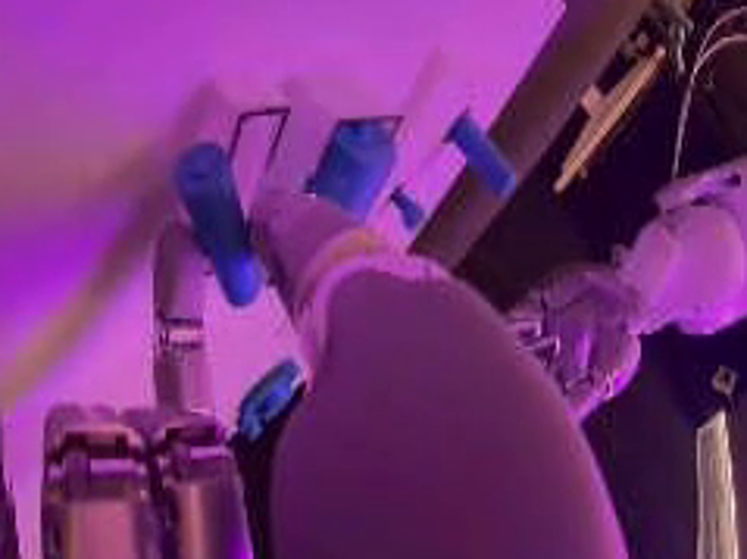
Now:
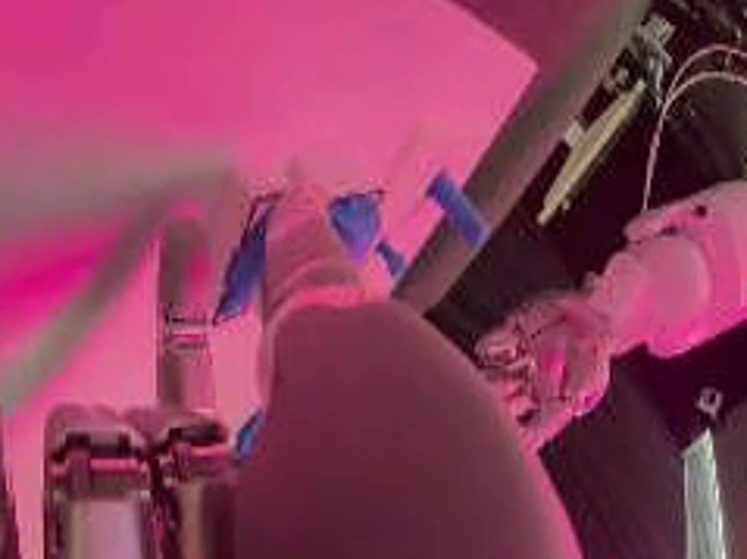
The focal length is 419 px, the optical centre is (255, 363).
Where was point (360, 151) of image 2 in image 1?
[375, 72]
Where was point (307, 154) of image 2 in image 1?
[313, 66]
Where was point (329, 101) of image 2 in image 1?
[337, 1]
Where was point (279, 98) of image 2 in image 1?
out of view
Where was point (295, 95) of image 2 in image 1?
out of view
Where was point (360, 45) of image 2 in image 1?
out of view
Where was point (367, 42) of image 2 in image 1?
out of view
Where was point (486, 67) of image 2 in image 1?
out of view
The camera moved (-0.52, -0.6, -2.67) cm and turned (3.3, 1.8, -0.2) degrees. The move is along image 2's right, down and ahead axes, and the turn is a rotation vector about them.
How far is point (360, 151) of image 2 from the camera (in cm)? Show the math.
Match in image 1: (375, 72)
Lens distortion: too large to triangulate
Depth by eye ≈ 18.4 cm
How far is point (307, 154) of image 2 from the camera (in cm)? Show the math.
Match in image 1: (313, 66)
Lens distortion: too large to triangulate
Depth by eye ≈ 16.0 cm
